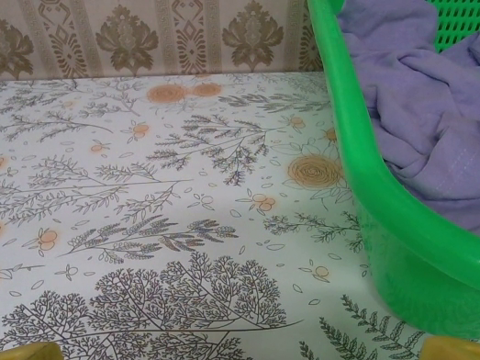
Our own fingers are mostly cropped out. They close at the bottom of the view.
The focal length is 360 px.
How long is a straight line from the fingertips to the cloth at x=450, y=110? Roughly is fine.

roughly 10 inches

